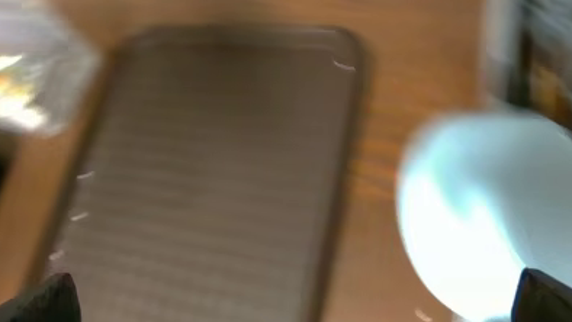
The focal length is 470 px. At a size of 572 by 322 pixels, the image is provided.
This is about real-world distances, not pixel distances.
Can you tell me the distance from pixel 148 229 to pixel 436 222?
313 millimetres

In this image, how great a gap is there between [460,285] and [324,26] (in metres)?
0.321

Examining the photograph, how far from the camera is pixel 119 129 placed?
51.9cm

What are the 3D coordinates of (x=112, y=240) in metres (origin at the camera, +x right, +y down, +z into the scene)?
(-0.172, 0.078, 0.474)

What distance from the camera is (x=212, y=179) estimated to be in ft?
1.514

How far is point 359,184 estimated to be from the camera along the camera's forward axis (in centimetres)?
41.5

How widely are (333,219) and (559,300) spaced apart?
1.086 feet

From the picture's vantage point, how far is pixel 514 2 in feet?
1.081

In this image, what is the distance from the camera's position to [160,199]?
1.550ft

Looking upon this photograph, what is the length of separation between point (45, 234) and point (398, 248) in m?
0.363

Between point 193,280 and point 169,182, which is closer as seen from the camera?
point 193,280

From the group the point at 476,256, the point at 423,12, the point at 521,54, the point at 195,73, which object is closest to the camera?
the point at 476,256

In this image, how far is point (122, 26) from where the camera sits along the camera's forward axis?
1.892ft

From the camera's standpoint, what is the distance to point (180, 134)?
49.2 cm

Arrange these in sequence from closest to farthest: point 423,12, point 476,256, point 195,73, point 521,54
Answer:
point 476,256
point 521,54
point 423,12
point 195,73

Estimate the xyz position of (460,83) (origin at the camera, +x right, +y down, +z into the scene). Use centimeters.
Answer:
(15.7, -7.0, 41.6)

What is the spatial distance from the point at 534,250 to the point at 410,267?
0.556ft

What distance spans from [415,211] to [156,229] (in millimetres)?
295

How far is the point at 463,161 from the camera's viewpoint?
0.236 metres

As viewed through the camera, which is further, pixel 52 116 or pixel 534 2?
pixel 52 116

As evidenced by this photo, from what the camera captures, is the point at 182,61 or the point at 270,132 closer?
the point at 270,132

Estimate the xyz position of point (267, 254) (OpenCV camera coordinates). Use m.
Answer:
(-0.016, 0.082, 0.418)

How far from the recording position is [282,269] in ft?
1.344
